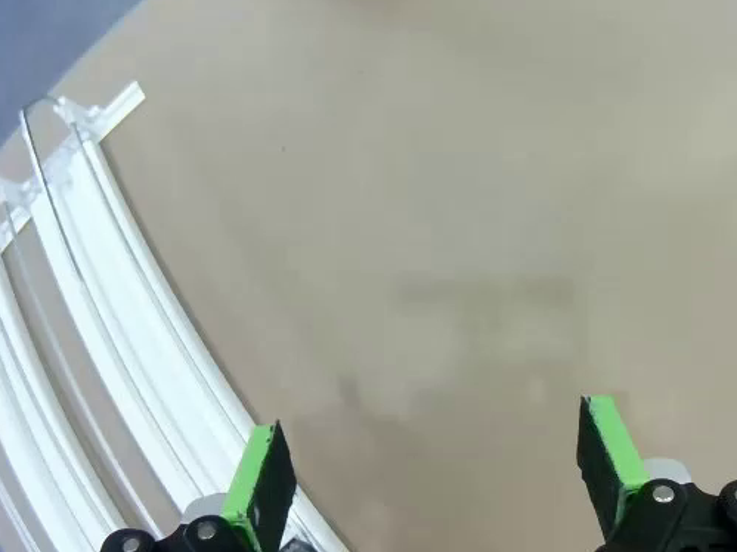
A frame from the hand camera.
Question: Of the two, the dispenser seen at (76, 292) and the spot at (604, 77), which one is farther back? Use a full sentence.
Answer: As for the dispenser seen at (76, 292) and the spot at (604, 77), the farther away is the dispenser seen at (76, 292).

Question: Has the spot at (179, 480) got more than 50 centimetres of space between it and the camera? Write 1 for yes and 0 for no.
Answer: 0

Question: At what distance from the camera does the spot at (266, 61) appear? Roughly is fine. Use a full sentence.
Answer: The image puts the spot at (266, 61) at a depth of 28 centimetres.

Question: Is the spot at (560, 46) more distant from the camera than 10 centimetres? Write 1 for yes and 0 for no.
Answer: 1

Question: I want the depth gap: how far behind the spot at (674, 532) is the spot at (186, 19)? Roughly is fine. Use a full sentence.
Answer: Along the optical axis, the spot at (186, 19) is offset behind the spot at (674, 532) by 22 centimetres.

